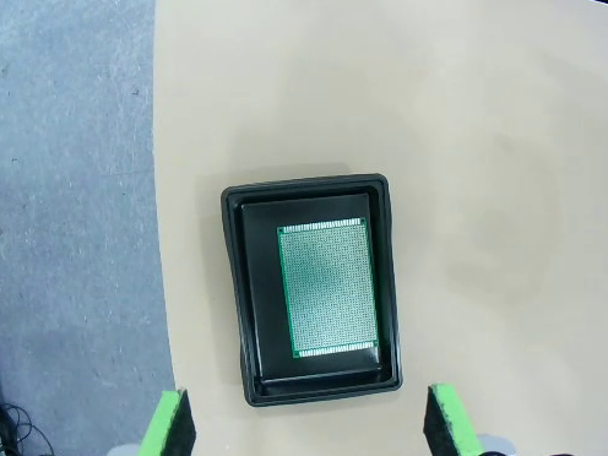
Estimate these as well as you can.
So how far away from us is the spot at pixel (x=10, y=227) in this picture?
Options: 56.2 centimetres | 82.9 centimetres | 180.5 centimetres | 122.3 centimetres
122.3 centimetres

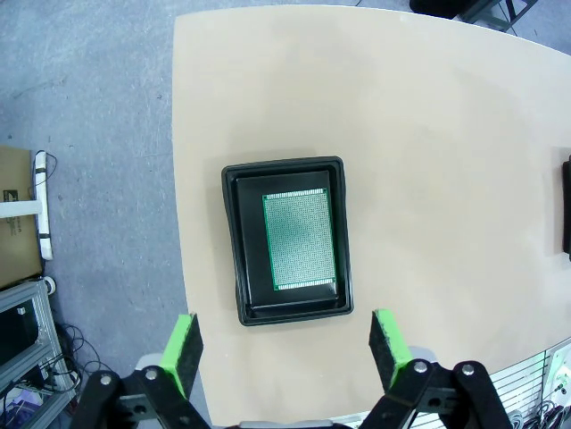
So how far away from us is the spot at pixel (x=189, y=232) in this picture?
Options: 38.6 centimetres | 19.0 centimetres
38.6 centimetres

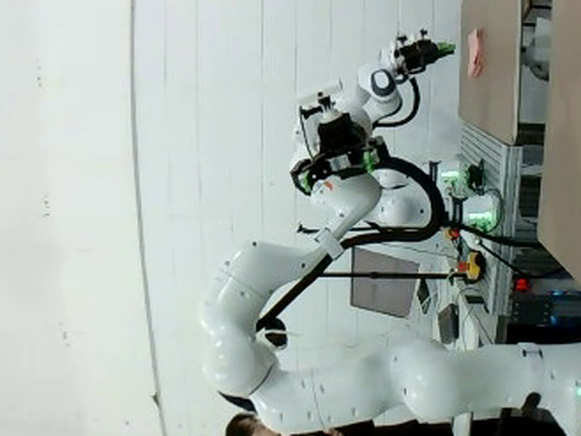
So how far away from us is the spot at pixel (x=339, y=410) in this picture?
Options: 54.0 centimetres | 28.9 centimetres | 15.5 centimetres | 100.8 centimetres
100.8 centimetres

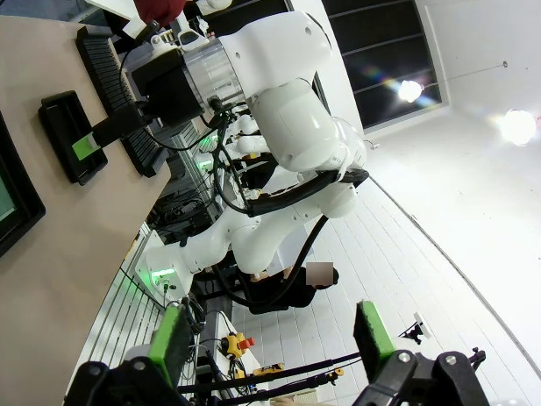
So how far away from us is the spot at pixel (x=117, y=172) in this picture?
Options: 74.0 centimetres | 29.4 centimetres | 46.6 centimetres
74.0 centimetres

